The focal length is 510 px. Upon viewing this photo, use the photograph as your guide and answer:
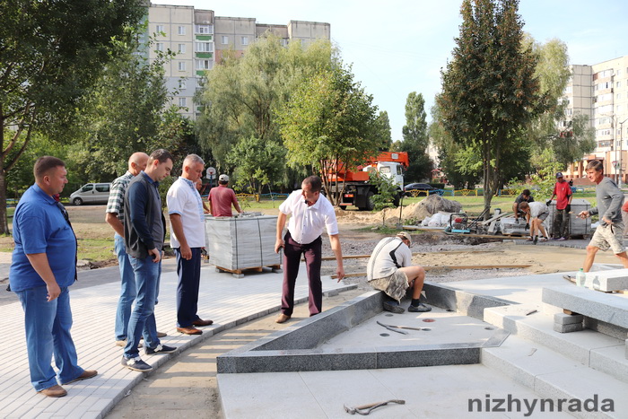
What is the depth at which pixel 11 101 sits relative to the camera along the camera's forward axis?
16.0m

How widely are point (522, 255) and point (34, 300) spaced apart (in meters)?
10.2

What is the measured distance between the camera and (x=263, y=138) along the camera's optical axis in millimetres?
40125

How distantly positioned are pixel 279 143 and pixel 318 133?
1620 centimetres

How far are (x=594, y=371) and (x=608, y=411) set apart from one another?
78 centimetres

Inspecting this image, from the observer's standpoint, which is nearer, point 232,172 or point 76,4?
point 76,4

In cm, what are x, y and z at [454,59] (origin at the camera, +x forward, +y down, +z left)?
(1783, -528, -494)

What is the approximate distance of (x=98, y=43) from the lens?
51.3 ft

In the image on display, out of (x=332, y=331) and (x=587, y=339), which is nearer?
(x=587, y=339)

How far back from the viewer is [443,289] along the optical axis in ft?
22.4

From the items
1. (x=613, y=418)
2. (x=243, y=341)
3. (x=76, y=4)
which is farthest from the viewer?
(x=76, y=4)

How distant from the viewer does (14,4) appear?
14180 millimetres

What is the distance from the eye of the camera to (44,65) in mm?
15461

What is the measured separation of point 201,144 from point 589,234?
32131 millimetres

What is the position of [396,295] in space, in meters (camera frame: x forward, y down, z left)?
(6.46, 1.10, -1.06)

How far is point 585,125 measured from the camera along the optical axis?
4772cm

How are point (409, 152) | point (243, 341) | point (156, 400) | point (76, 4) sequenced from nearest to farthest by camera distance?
point (156, 400) → point (243, 341) → point (76, 4) → point (409, 152)

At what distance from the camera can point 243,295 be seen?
24.5 feet

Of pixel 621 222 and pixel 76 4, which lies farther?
pixel 76 4

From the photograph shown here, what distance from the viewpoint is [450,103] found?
18.1 meters

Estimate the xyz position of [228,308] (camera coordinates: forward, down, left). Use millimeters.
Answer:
(6672, 1300, 1129)

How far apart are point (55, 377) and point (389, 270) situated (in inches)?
156

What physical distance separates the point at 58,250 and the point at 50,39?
46.4 feet
